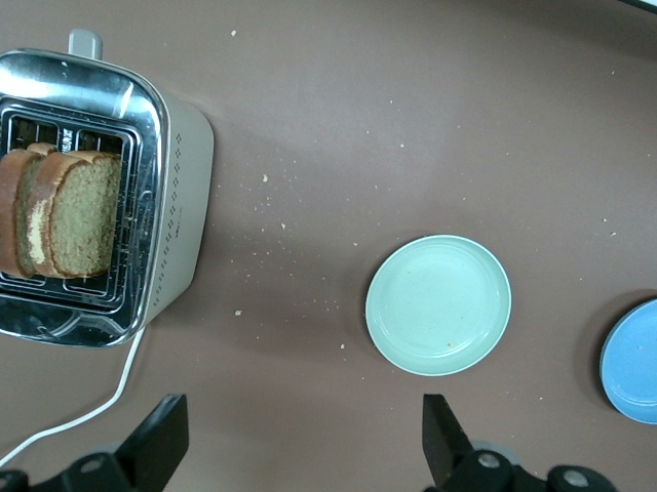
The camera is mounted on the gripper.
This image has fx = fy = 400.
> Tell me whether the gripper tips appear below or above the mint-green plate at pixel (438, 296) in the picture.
below
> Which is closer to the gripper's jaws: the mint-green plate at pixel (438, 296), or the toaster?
toaster
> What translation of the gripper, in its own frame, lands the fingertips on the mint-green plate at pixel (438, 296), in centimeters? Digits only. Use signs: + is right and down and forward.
15.8, 3.6, 38.4
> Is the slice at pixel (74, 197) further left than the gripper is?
yes
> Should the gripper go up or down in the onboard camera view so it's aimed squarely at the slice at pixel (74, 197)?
up
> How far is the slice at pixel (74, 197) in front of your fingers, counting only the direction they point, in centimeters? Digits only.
15.2
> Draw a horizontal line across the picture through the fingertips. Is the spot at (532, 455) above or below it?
below
